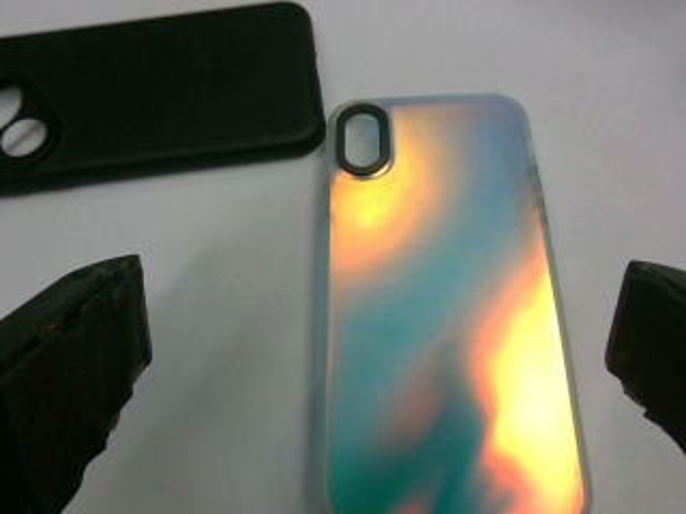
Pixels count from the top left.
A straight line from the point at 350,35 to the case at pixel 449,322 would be 134 mm long.
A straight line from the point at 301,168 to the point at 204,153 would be 36 mm long.
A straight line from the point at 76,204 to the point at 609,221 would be 197 mm long.
